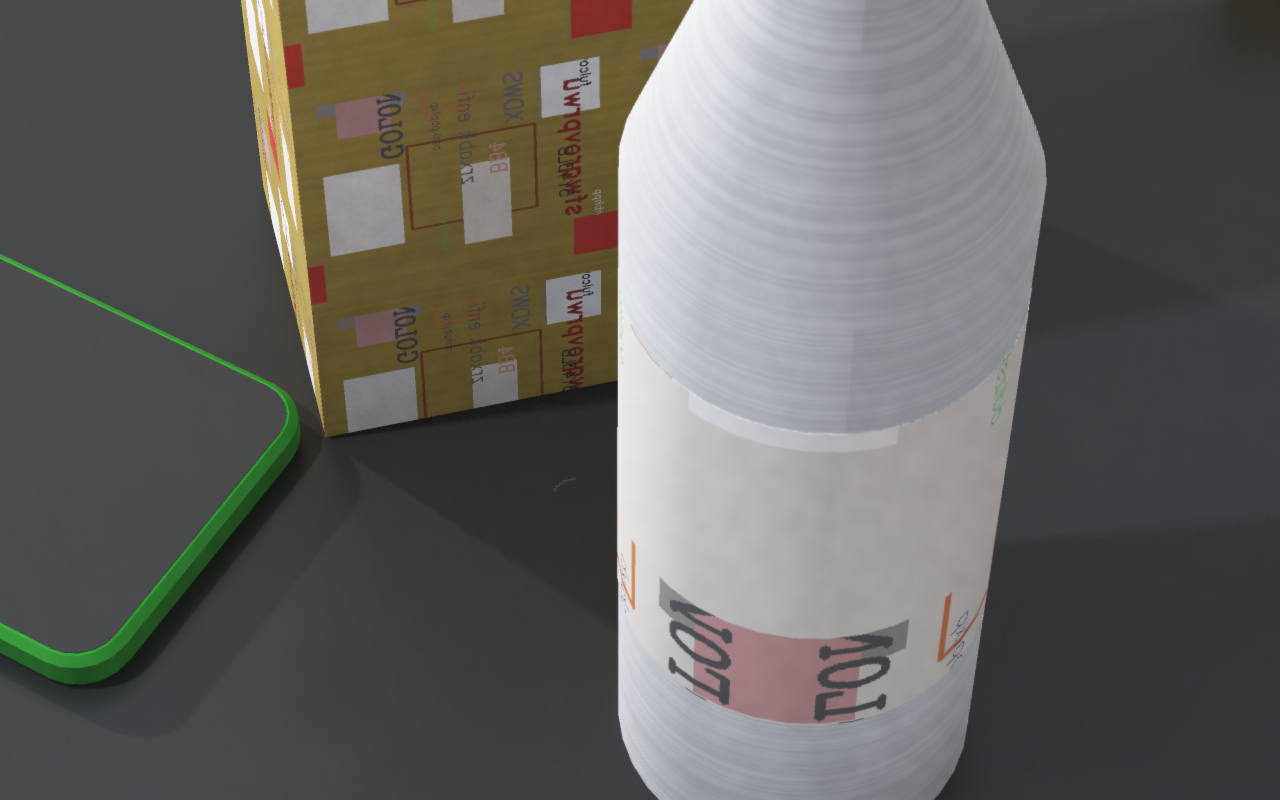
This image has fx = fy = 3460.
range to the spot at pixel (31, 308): 0.636 m
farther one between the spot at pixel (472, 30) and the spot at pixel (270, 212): the spot at pixel (270, 212)
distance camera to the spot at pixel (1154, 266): 0.655 m
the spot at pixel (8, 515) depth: 0.607 m
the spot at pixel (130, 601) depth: 0.596 m
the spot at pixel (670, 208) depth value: 0.469 m
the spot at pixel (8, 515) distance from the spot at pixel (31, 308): 0.047 m
